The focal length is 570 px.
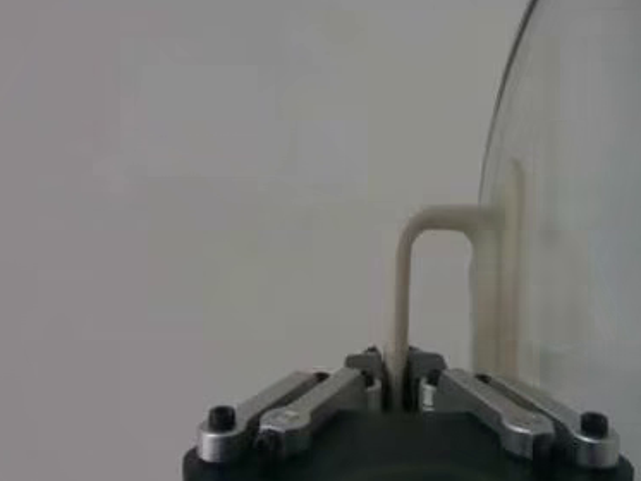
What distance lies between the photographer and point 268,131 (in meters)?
0.56

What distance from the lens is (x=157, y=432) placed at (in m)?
0.63

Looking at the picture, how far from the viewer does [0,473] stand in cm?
65.7

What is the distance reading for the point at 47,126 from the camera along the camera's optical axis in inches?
23.19

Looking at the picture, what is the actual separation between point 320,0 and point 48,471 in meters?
0.58

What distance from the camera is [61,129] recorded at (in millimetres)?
588

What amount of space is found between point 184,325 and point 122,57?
277 millimetres

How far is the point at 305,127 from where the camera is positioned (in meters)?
0.56

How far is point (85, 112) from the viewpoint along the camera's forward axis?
58.3 centimetres

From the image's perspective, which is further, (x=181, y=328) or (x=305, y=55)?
(x=181, y=328)

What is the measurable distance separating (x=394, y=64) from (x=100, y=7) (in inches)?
11.56

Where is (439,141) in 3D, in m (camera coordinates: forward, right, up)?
(0.548, 0.118, 0.098)

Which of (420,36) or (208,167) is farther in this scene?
(208,167)

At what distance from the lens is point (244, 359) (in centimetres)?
60.5

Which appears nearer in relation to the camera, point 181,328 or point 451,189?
point 451,189

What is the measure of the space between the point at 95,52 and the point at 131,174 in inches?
4.89

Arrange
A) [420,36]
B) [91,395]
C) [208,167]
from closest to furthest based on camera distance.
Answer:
[420,36]
[208,167]
[91,395]

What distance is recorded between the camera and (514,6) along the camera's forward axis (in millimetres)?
521

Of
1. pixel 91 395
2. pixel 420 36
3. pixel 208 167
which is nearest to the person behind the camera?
pixel 420 36

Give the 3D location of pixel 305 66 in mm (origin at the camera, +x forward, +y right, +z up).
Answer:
(551, -14, 171)

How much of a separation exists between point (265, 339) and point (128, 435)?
0.19 meters

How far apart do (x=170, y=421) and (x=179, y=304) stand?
12.9 centimetres

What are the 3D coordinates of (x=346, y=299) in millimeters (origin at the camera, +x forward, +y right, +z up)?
(583, 28, -60)
